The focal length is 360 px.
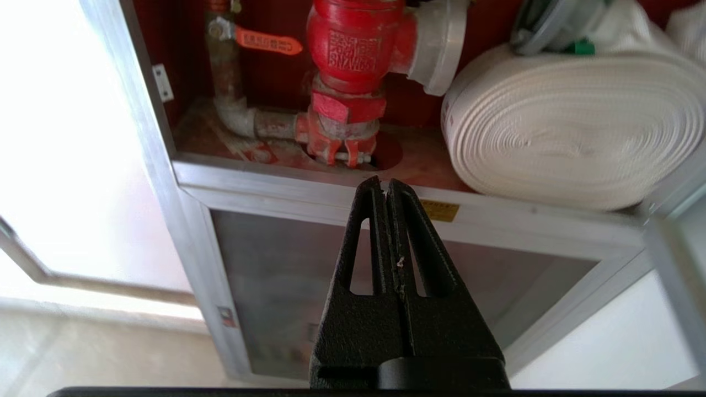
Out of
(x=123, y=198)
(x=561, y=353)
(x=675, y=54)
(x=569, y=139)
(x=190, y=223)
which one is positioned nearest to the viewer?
(x=675, y=54)

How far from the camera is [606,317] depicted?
0.59 metres

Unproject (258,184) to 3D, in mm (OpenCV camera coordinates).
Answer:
(-124, -18, 454)

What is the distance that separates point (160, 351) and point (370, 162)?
1111 mm

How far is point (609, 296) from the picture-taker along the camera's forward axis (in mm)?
576

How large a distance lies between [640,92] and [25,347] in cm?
165.5

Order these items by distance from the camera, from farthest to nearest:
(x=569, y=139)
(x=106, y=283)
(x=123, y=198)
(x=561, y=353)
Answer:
(x=106, y=283)
(x=123, y=198)
(x=561, y=353)
(x=569, y=139)

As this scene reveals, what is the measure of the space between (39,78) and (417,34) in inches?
25.94

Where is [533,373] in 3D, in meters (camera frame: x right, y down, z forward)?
(0.382, 0.377, 0.768)

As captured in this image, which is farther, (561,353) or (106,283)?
(106,283)

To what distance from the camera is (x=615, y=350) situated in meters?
0.56

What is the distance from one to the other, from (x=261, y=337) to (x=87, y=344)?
78.2cm

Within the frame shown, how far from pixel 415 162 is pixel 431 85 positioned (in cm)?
12.5

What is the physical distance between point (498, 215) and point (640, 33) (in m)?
0.23

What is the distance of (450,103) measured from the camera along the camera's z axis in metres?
0.46

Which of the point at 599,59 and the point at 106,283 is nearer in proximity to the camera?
the point at 599,59

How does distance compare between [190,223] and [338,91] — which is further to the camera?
[190,223]

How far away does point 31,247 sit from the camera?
100.1cm

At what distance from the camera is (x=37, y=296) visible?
115.0cm

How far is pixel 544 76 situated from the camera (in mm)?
371

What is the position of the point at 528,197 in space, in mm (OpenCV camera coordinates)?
(226, -2, 470)

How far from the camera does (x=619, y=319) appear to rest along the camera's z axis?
1.851 feet

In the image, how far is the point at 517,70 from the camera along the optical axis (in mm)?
376
